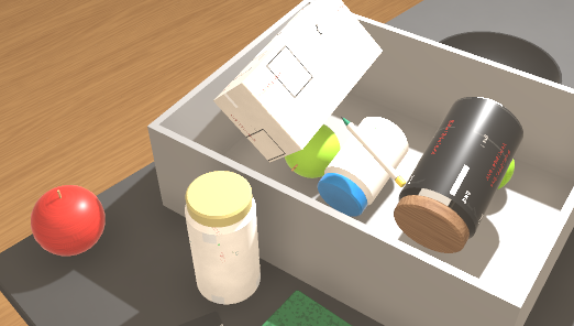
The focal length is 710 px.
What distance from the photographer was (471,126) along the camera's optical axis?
2.303 feet

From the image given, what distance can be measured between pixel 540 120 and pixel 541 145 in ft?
0.117

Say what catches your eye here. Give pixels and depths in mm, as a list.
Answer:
- pen (374, 152): 727 mm
- box (299, 77): 743 mm

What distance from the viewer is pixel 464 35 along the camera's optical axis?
3.190 feet

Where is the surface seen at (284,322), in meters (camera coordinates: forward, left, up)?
(0.653, 0.003, -0.146)

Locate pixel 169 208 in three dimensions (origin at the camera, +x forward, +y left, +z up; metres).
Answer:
(0.811, 0.133, -0.052)

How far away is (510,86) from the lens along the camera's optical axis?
0.799 metres

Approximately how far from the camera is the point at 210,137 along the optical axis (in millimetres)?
828

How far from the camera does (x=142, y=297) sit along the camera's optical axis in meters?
0.724

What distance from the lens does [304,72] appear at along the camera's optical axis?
29.42 inches

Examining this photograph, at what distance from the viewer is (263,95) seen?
0.714 metres

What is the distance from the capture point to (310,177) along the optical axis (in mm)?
821
